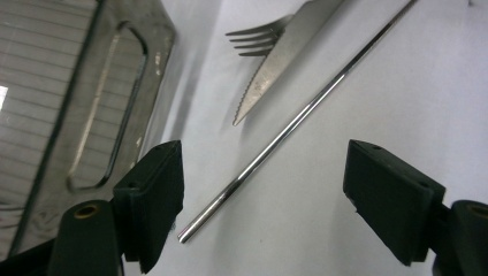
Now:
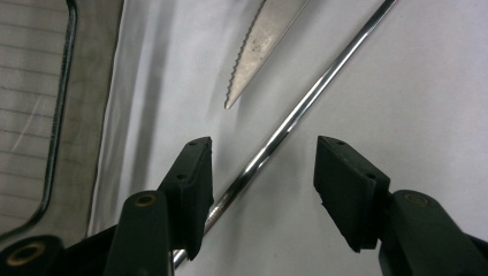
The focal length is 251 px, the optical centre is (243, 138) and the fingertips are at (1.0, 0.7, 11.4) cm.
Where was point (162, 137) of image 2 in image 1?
[186, 144]
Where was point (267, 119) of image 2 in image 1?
[262, 137]
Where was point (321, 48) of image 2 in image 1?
[304, 90]
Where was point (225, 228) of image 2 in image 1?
[220, 219]
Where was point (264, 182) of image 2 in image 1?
[256, 182]
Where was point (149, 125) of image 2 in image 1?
[177, 135]
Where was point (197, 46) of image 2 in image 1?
[217, 83]
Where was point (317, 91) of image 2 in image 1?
[300, 118]
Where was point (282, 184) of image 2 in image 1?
[270, 185]
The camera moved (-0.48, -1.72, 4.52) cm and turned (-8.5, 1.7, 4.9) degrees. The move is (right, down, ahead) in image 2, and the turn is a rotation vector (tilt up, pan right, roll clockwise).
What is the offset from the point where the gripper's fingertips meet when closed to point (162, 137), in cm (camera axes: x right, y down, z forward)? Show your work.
In image 1: (186, 144)
Lens distortion: small
Corrected for the turn = (186, 144) rotated by (8.5, -1.7, -4.9) degrees = (177, 112)
Disparity in y = 112 − 137 = -25 px
Pixels from centre = 112 − 138 = -26 px
Depth = (focal length × move down − pixels from centre × move ahead) ÷ disparity = (251 × (-1.72) − (-26) × 4.52) ÷ (-25) = (-431.72 − (-117.52)) ÷ (-25) = -314.2 ÷ (-25) = 12.6 cm
Right of the camera = (x − centre x) × depth ÷ focal length = (162 − 243) × 12.6 ÷ 251 = -4.1 cm
Down from the camera = (y − centre y) × depth ÷ focal length = (137 − 138) × 12.6 ÷ 251 = -0.1 cm
Offset = (right, down, depth) − fingertips = (-4.1, -0.1, 12.6) − (1.0, 0.7, 11.4) = (-5.1, -0.8, 1.2) cm
Between the fingers? no
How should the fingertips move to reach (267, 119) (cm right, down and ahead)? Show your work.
In image 1: (262, 137)
Lens distortion: small
Corrected for the turn = (262, 137) rotated by (8.5, -1.7, -4.9) degrees = (253, 98)
Disparity in y = 98 − 119 = -21 px
Pixels from centre = 98 − 138 = -40 px
Depth = (focal length × move down − pixels from centre × move ahead) ÷ disparity = (251 × (-1.72) − (-40) × 4.52) ÷ (-21) = (-431.72 − (-180.8)) ÷ (-21) = -250.92 ÷ (-21) = 11.9 cm
Right of the camera = (x − centre x) × depth ÷ focal length = (267 − 243) × 11.9 ÷ 251 = 1.1 cm
Down from the camera = (y − centre y) × depth ÷ focal length = (119 − 138) × 11.9 ÷ 251 = -0.9 cm
Offset = (right, down, depth) − fingertips = (1.1, -0.9, 11.9) − (1.0, 0.7, 11.4) = (0.1, -1.6, 0.5) cm
Between the fingers? maybe
